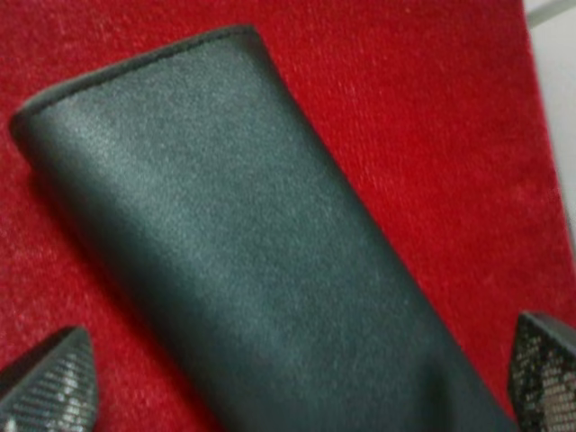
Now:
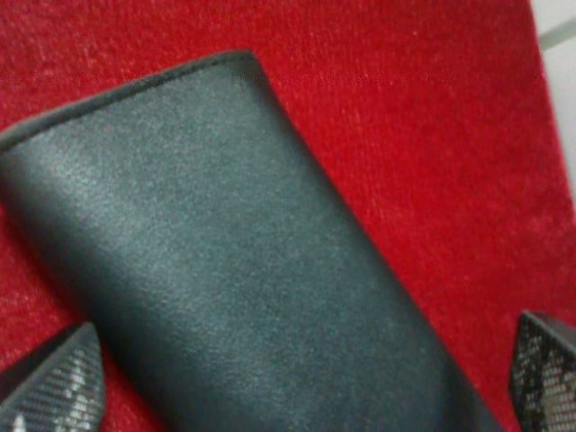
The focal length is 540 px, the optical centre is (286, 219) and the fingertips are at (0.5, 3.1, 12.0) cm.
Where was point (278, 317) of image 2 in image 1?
[276, 268]
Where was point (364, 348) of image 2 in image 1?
[353, 298]
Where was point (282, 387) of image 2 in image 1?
[279, 328]
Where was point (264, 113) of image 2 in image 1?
[264, 84]
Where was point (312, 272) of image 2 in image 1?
[307, 228]
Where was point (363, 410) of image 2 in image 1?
[351, 352]
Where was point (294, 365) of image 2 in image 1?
[290, 310]
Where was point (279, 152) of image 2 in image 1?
[278, 119]
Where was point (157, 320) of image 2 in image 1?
[169, 267]
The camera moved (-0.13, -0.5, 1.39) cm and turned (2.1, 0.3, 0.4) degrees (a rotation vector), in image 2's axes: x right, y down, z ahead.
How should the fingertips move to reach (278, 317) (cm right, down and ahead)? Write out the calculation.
Same point in image 1: (276, 268)
Lens distortion: small
Corrected for the turn = (276, 268) rotated by (-2.1, -0.3, -0.4) degrees = (274, 288)
Parallax in y = 288 - 317 = -29 px
Pixels from centre = 288 - 219 = 69 px
Depth = (focal length * move down - pixels from centre * move ahead) / parallax = (540 * (-0.5) - 69 * 1.39) / (-29) = (-270 - 95.91) / (-29) = -365.91 / (-29) = 12.6 cm
Right of the camera = (x - centre x) * depth / focal length = (278 - 286) * 12.6 / 540 = -0.2 cm
Down from the camera = (y - centre y) * depth / focal length = (317 - 219) * 12.6 / 540 = 2.3 cm
Offset = (right, down, depth) - fingertips = (-0.2, 2.3, 12.6) - (0.5, 3.1, 12.0) = (-0.7, -0.8, 0.6) cm
Between the fingers? maybe
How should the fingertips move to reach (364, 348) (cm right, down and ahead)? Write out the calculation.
Same point in image 1: (353, 298)
Lens distortion: small
Corrected for the turn = (353, 298) rotated by (-2.1, -0.3, -0.4) degrees = (351, 318)
Parallax in y = 318 - 348 = -30 px
Pixels from centre = 318 - 219 = 99 px
Depth = (focal length * move down - pixels from centre * move ahead) / parallax = (540 * (-0.5) - 99 * 1.39) / (-30) = (-270 - 137.61) / (-30) = -407.61 / (-30) = 13.6 cm
Right of the camera = (x - centre x) * depth / focal length = (364 - 286) * 13.6 / 540 = 2.0 cm
Down from the camera = (y - centre y) * depth / focal length = (348 - 219) * 13.6 / 540 = 3.2 cm
Offset = (right, down, depth) - fingertips = (2.0, 3.2, 13.6) - (0.5, 3.1, 12.0) = (1.5, 0.1, 1.6) cm
Between the fingers? maybe
